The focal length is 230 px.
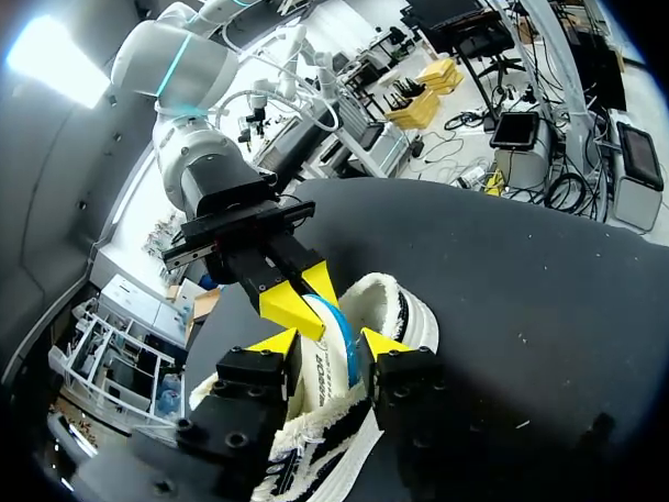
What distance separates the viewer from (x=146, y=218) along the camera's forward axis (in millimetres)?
3377

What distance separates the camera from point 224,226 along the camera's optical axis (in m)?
0.15

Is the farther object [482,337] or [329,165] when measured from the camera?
[329,165]

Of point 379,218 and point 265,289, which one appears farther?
point 379,218

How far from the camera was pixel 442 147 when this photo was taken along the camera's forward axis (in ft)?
4.82

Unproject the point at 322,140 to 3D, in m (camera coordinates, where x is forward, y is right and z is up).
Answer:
(1.187, -0.066, 0.617)

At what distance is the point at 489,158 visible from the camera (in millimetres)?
1100

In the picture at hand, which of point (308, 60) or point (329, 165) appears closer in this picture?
point (308, 60)

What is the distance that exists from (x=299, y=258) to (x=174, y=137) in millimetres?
203

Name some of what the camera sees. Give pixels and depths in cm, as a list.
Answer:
- insole (339,335): 11.6 cm

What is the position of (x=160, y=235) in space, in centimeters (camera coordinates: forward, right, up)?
(361.0, -338.7, 28.7)

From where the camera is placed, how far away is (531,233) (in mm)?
126

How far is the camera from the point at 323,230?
0.35m

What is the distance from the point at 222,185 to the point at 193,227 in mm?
42

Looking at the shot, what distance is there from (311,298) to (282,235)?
6.1cm

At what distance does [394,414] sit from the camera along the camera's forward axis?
56mm

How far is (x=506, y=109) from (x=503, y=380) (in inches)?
45.89

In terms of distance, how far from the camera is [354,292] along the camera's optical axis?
0.525 feet
